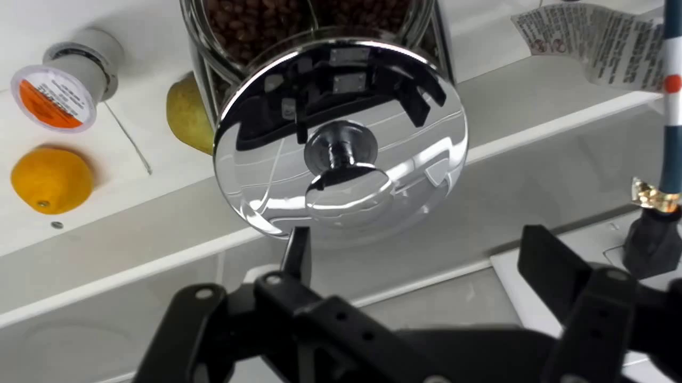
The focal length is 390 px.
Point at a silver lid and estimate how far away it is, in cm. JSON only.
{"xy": [342, 137], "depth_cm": 18.9}
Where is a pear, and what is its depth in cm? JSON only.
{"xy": [185, 112], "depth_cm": 33.1}
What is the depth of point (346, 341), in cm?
8.3
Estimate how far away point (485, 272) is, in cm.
26.9
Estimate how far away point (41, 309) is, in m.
0.405
